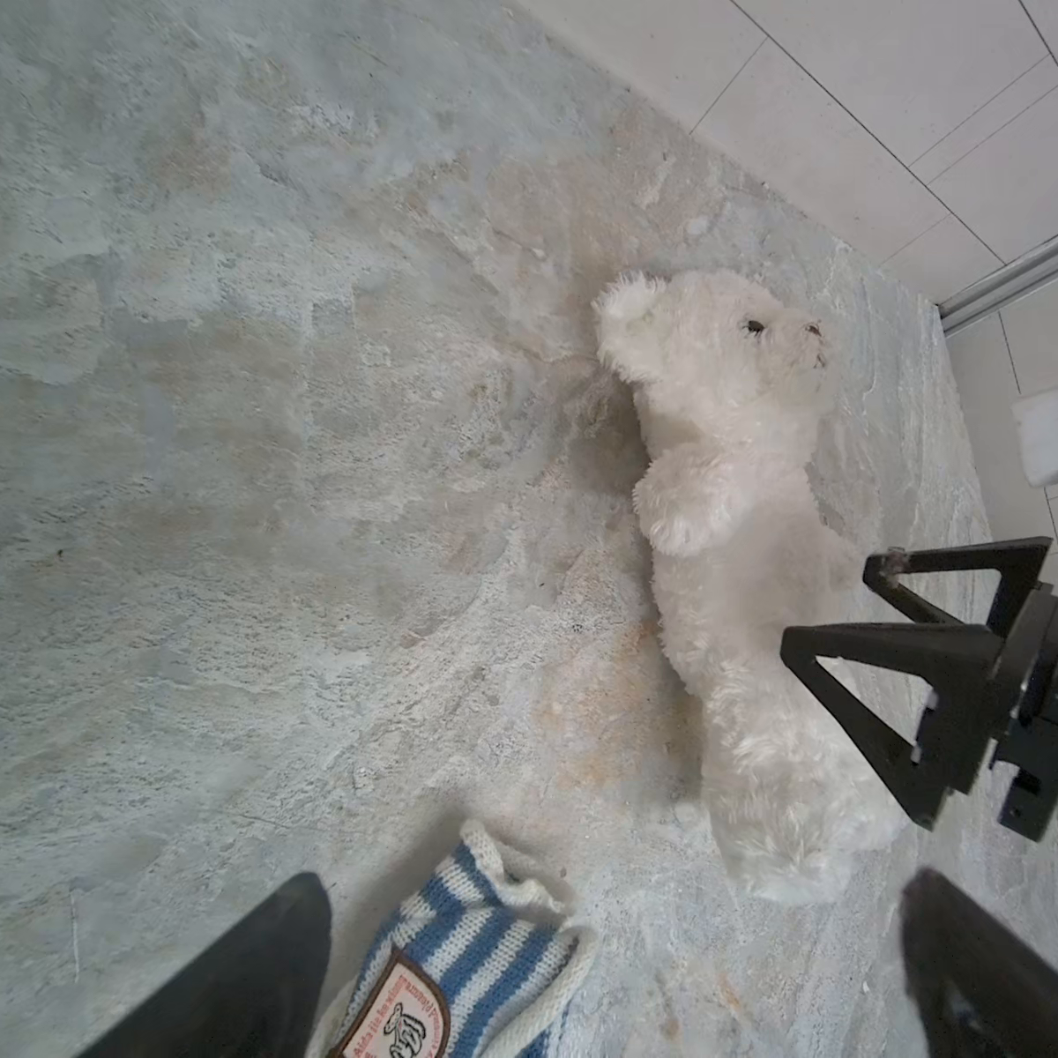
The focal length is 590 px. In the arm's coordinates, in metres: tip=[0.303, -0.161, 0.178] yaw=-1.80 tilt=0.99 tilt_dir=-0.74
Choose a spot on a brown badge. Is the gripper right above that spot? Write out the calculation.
Brown badge: pixel (404, 1016)
Where the gripper would land: (331, 846)
Error right in the picture ≈ 0.025 m
Error up in the picture ≈ -0.050 m
Picture right, in the arm's axes = (cos(yaw), sin(yaw)) = (cos(-1.80), sin(-1.80)) = (-0.227, -0.974)
Picture up, in the arm's axes = (-sin(yaw), cos(yaw)) = (0.974, -0.227)
Move = error right · picture right + error up · picture up = 0.025 · (-0.227, -0.974) + (-0.050) · (0.974, -0.227) = (-0.054, -0.013) m
Goal = tip + move = (0.303, -0.161) + (-0.054, -0.013) = (0.249, -0.174) m
Length of the move = √((-0.054)² + (-0.013)²) = 0.056 m
Lined up (within 0.02 m)? 0.056 ≥ 0.02, so no
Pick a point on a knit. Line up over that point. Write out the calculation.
Knit: pixel (510, 967)
Where the gripper would land: (331, 846)
Error right in the picture ≈ 0.058 m
Error up in the picture ≈ -0.039 m
Picture right, in the arm's axes = (cos(yaw), sin(yaw)) = (cos(-1.80), sin(-1.80)) = (-0.227, -0.974)
Picture up, in the arm's axes = (-sin(yaw), cos(yaw)) = (0.974, -0.227)
Move = error right · picture right + error up · picture up = 0.058 · (-0.227, -0.974) + (-0.039) · (0.974, -0.227) = (-0.051, -0.048) m
Goal = tip + move = (0.303, -0.161) + (-0.051, -0.048) = (0.252, -0.209) m
Length of the move = √((-0.051)² + (-0.048)²) = 0.070 m
Already lined up (within 0.02 m)? 0.070 ≥ 0.02, so no
